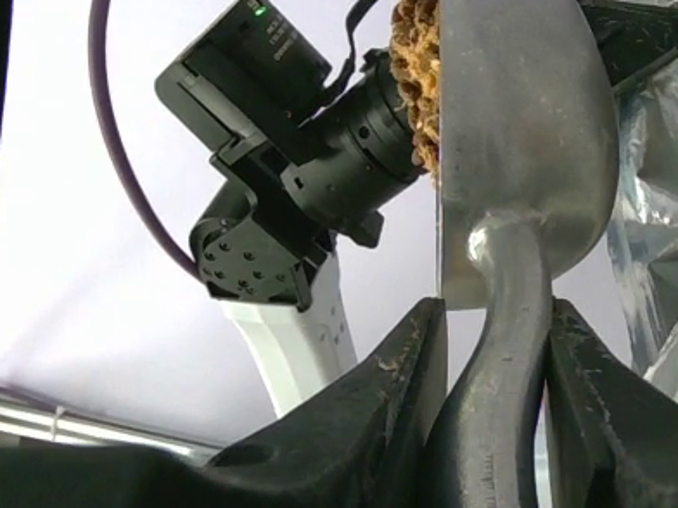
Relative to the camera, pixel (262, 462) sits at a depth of 7.5 cm.
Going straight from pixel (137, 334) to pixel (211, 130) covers 57.6 cm.
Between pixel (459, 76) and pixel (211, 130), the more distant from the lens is pixel (211, 130).
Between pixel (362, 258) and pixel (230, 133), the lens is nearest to pixel (230, 133).
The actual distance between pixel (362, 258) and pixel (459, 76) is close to 67.4 cm.
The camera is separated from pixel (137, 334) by 91.9 cm.
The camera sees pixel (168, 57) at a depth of 82.1 cm.
